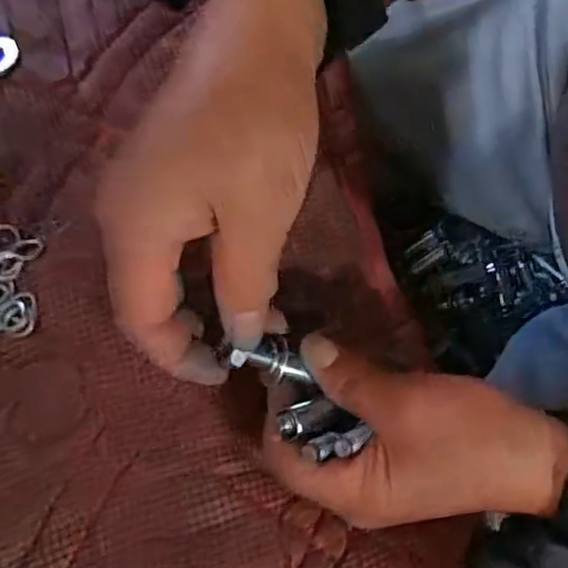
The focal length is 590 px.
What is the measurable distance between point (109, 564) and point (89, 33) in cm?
25.2

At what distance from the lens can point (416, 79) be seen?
1.221 feet

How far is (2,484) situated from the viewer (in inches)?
9.72

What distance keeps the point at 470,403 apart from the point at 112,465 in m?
0.15

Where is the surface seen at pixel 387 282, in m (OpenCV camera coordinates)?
(0.078, -0.001, 0.428)

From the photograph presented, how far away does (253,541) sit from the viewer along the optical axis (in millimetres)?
237

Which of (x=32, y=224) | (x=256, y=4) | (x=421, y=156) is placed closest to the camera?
(x=256, y=4)

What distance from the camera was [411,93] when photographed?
1.239 feet

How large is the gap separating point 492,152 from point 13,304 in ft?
0.99

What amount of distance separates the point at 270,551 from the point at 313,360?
8.1 cm

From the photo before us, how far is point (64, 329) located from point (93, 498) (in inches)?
2.90

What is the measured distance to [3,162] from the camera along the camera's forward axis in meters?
0.31

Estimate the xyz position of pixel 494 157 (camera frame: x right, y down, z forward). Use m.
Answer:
(0.146, -0.086, 0.396)

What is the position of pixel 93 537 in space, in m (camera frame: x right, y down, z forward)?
(-0.074, 0.101, 0.236)

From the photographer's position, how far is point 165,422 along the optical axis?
25.6 centimetres

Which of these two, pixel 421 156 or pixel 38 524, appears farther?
pixel 421 156

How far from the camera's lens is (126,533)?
23.5cm

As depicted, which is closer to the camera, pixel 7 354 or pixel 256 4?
pixel 256 4

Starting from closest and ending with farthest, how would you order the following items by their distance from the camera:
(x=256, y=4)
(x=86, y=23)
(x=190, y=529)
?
(x=256, y=4) < (x=190, y=529) < (x=86, y=23)

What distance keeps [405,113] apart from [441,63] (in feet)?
0.12

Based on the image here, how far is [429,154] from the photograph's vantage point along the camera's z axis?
39.9 centimetres

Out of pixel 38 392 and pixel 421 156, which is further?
pixel 421 156

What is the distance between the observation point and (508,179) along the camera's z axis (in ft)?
1.32
